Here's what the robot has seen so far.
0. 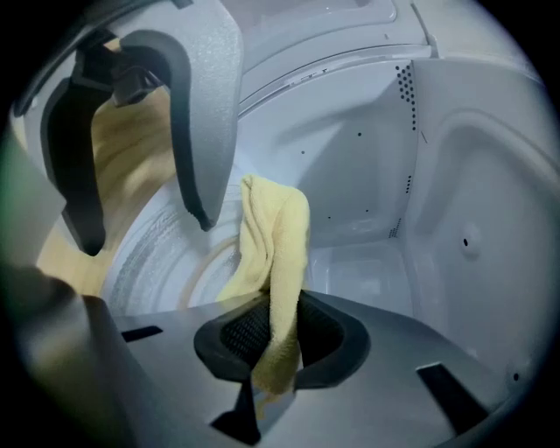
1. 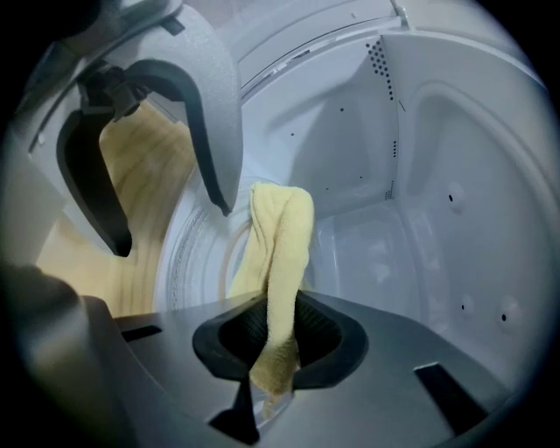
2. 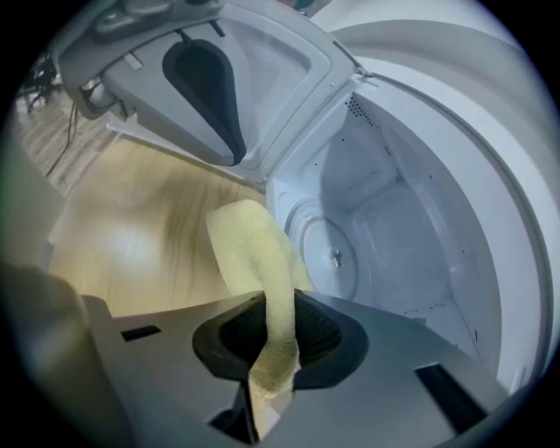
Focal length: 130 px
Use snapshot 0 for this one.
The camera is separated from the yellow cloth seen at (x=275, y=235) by 108 mm.
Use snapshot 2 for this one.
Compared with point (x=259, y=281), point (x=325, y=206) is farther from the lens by 181 mm.
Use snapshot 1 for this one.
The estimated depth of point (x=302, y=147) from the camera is 169 mm.
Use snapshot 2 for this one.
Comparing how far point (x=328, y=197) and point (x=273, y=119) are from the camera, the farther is point (x=328, y=197).
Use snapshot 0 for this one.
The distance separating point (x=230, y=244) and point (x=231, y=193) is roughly 47 mm.
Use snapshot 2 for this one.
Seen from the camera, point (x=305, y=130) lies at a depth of 160 mm.
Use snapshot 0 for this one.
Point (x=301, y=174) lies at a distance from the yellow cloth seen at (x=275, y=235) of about 102 mm.
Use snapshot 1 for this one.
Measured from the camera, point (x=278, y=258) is 102 mm away.
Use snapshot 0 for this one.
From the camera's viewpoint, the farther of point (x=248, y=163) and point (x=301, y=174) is point (x=301, y=174).
